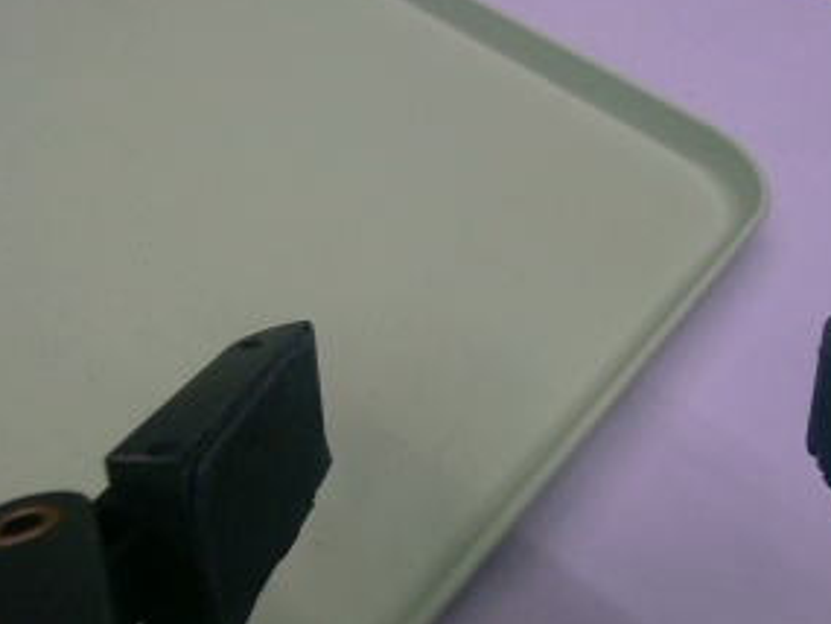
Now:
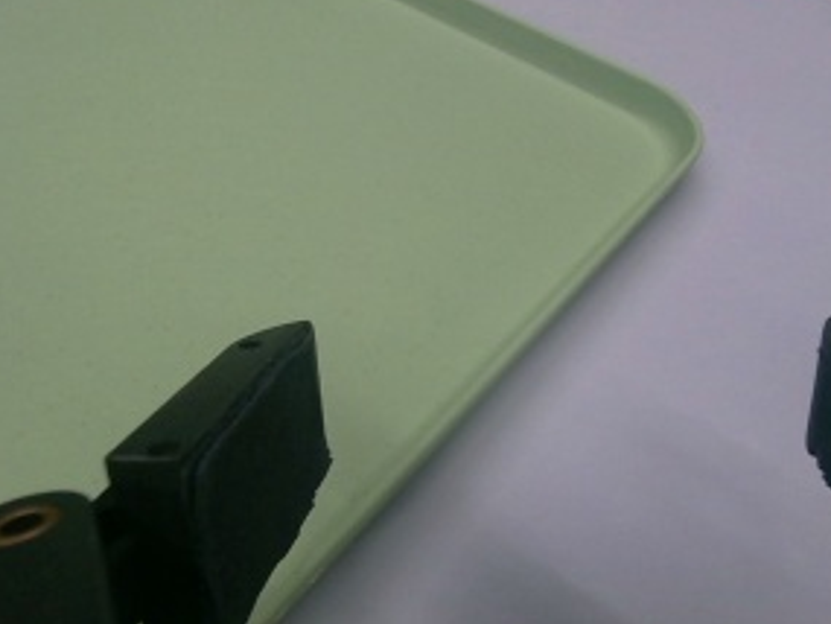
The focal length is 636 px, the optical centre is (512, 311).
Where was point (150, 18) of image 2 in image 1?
[180, 38]
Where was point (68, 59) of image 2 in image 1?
[92, 83]
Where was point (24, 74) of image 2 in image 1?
[45, 99]
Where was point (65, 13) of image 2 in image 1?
[92, 29]
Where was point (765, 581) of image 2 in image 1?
out of view
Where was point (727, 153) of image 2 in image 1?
[793, 207]
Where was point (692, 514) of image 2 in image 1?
out of view
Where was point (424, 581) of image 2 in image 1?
out of view
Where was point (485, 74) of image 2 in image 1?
[534, 109]
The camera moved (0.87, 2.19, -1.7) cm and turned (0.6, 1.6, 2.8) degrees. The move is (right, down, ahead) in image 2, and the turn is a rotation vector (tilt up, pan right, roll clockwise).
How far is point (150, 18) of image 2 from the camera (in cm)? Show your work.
Match in image 1: (180, 38)
Lens distortion: small
Without the rotation = (180, 38) rotated by (-0.6, -1.6, -2.8) degrees = (146, 59)
Disparity in y = 59 − 18 = 41 px
Pixels from centre = 59 − 311 = -252 px
Depth = (focal length × move down − pixels from centre × move ahead) ÷ disparity = (636 × 2.19 − (-252) × (-1.7)) ÷ 41 = (1392.84 − 428.4) ÷ 41 = 964.44 ÷ 41 = 23.5 cm
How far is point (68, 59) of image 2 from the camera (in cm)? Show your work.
Match in image 1: (92, 83)
Lens distortion: small
Without the rotation = (92, 83) rotated by (-0.6, -1.6, -2.8) degrees = (57, 108)
Disparity in y = 108 − 59 = 49 px
Pixels from centre = 108 − 311 = -203 px
Depth = (focal length × move down − pixels from centre × move ahead) ÷ disparity = (636 × 2.19 − (-203) × (-1.7)) ÷ 49 = (1392.84 − 345.1) ÷ 49 = 1047.74 ÷ 49 = 21.4 cm
